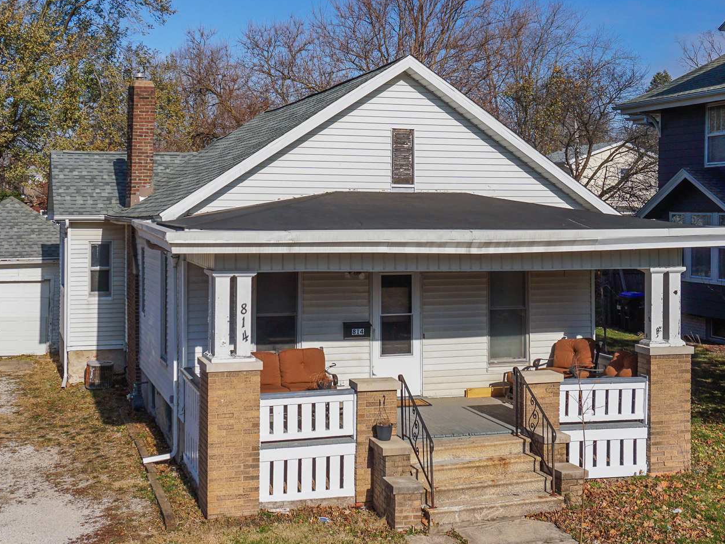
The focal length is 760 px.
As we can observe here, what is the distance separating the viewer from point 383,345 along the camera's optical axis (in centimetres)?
1175

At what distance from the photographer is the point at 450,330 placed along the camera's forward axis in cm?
1209

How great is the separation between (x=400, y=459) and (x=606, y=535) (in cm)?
232

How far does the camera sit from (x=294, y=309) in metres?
11.4

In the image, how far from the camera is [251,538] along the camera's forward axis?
7.89m

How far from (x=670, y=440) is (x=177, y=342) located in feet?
22.5

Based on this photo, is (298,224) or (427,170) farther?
(427,170)

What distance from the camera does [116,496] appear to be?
948 cm

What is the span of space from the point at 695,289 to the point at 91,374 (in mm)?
15941

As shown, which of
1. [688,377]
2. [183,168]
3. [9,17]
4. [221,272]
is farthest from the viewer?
[9,17]

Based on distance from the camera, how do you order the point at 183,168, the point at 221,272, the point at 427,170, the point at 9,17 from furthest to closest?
1. the point at 9,17
2. the point at 183,168
3. the point at 427,170
4. the point at 221,272

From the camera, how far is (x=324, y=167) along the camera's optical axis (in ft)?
37.9

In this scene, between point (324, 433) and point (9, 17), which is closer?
point (324, 433)

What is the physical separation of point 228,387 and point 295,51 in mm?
29759

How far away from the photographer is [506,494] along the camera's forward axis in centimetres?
884

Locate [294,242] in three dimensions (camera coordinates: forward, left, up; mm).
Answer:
(8418, 755, 327)

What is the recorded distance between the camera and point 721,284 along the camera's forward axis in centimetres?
1990

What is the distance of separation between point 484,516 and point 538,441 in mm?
1342

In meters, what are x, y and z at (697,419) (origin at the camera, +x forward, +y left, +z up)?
(12.91, -5.66, -2.50)

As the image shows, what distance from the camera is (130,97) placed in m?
15.8

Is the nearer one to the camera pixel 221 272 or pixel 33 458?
pixel 221 272

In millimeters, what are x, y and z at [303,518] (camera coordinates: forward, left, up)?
(8431, 660, -2758)

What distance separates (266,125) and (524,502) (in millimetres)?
8398
